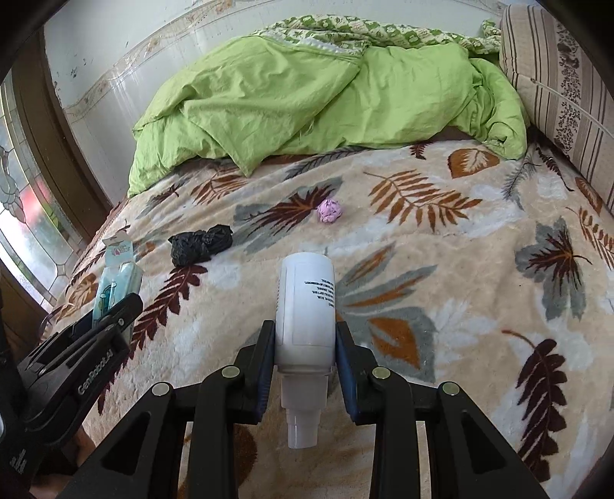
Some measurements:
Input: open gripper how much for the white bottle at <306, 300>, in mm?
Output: 27 mm
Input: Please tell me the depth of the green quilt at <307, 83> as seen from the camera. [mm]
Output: 363 mm
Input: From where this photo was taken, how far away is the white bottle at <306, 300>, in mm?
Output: 108 mm
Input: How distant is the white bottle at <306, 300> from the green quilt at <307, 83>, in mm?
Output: 451 mm
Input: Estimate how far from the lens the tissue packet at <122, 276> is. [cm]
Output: 15.3 cm
